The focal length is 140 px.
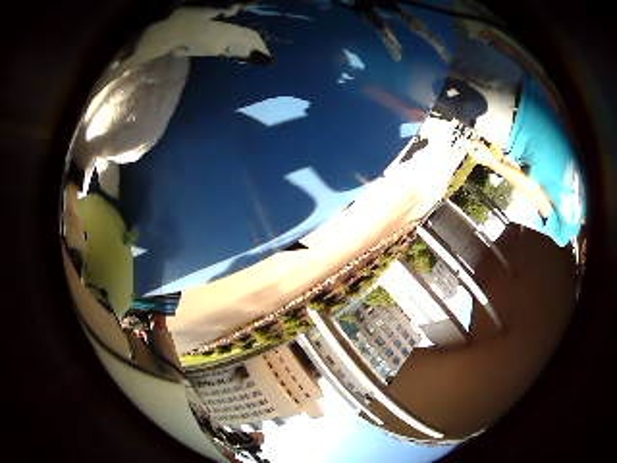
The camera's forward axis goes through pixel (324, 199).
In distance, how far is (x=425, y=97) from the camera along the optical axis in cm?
21.3

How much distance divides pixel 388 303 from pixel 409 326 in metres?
1.622

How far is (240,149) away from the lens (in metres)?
0.125

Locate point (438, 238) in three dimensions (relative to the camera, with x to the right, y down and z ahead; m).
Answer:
(6.201, 1.290, 6.352)

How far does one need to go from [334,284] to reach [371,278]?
6.499ft

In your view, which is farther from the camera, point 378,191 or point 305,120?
point 378,191

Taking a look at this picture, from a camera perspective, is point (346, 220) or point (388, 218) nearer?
point (346, 220)

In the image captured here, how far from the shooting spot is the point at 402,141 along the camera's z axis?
279mm

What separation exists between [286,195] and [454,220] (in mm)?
9386

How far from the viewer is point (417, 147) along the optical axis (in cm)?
189.0

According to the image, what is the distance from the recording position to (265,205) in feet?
0.629

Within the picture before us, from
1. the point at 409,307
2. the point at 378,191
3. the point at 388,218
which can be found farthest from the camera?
the point at 409,307

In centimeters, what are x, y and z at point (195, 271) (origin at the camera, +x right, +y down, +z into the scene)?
(-21.3, 9.6, 18.2)

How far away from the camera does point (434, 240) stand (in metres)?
6.346

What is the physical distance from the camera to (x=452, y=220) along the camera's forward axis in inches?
245.08

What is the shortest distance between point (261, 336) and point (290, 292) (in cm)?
307.7

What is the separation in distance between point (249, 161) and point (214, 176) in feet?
0.132

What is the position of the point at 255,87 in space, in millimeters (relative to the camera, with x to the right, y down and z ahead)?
(-59, -111, 94)

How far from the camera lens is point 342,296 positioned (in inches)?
223.53

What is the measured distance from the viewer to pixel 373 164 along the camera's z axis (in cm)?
27.6

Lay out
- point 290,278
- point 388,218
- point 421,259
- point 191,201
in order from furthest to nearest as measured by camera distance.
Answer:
point 421,259, point 388,218, point 290,278, point 191,201

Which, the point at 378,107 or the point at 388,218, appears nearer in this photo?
the point at 378,107

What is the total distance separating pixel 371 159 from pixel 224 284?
7.029 ft
